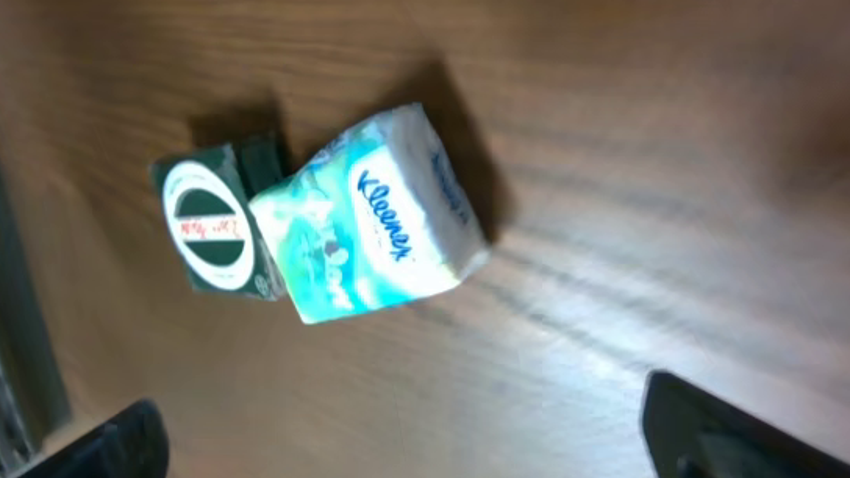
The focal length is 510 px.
Reading the image from right to left, which do you come to first, the green packet at column 207, row 181 or the teal packet at column 366, row 221?
=> The teal packet.
If the aim is to nudge the green packet at column 207, row 181 so it ends up further from the teal packet at column 366, row 221, should the gripper contact the green packet at column 207, row 181 on its left or right side from the camera's perspective?
=> Right.
